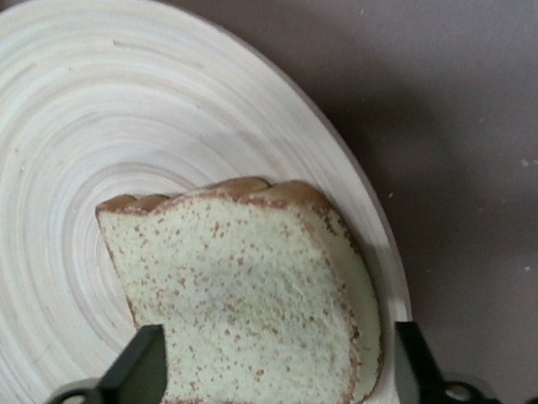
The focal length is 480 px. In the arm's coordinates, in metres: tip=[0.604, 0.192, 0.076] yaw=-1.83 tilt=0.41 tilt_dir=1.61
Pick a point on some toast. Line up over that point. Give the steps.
Toast: pixel (243, 298)
Going straight down, the gripper lands at: (316, 292)
Error right in the image ≈ -0.036 m
Error up in the image ≈ -0.011 m
Image right, in the arm's axes = (cos(yaw), sin(yaw)) = (cos(-1.83), sin(-1.83)) = (-0.256, -0.967)
Image up, in the arm's axes = (-sin(yaw), cos(yaw)) = (0.967, -0.256)
Move = error right * image right + error up * image up = -0.036 * (-0.256, -0.967) + (-0.011) * (0.967, -0.256) = (-0.001, 0.038) m
Target = tip + move = (0.604, 0.192) + (-0.001, 0.038) = (0.603, 0.230) m
Length of the move = sqrt((-0.001)^2 + 0.038^2) = 0.038 m
Lined up before moving (within 0.02 m)? 0.038 >= 0.02, so no
